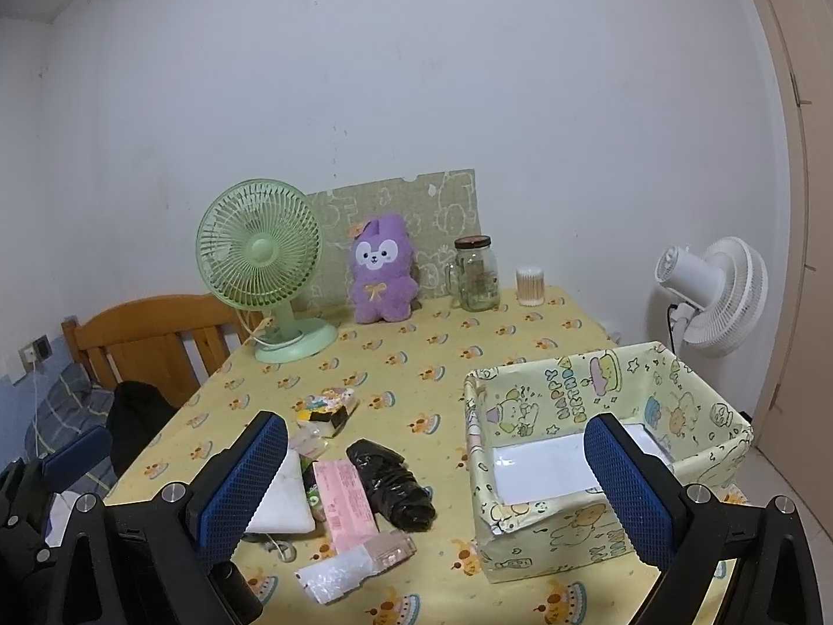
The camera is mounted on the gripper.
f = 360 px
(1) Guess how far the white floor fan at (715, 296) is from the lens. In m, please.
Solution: It's about 0.610 m away.
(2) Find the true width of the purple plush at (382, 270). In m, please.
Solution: I'd estimate 0.123 m.
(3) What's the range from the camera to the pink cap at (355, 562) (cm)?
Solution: That's 21.7 cm.
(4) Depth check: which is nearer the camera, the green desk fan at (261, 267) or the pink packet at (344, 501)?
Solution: the pink packet
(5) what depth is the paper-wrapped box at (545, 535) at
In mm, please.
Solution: The camera is 171 mm from the paper-wrapped box at (545, 535).
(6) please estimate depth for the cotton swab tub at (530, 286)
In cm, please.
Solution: I'd say 68.7 cm.
